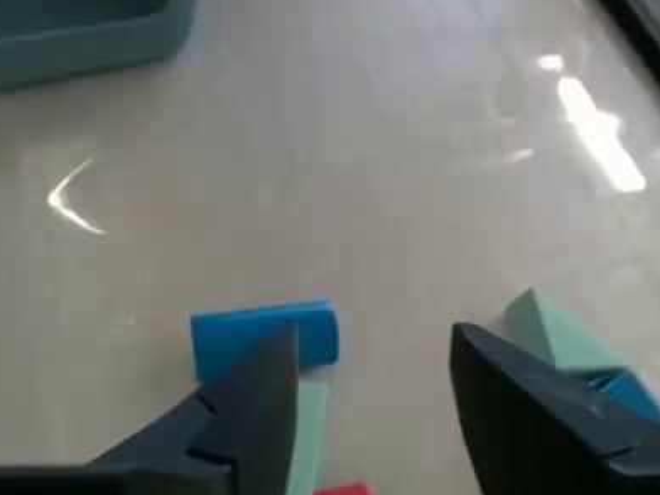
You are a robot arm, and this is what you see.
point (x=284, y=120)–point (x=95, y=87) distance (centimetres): 10.7
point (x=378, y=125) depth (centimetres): 33.6
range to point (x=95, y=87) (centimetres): 31.0
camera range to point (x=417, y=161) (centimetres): 32.8
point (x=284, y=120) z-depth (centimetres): 32.4
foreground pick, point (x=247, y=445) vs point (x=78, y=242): point (x=247, y=445)
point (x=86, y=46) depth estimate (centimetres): 29.6
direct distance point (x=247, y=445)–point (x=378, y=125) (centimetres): 29.2
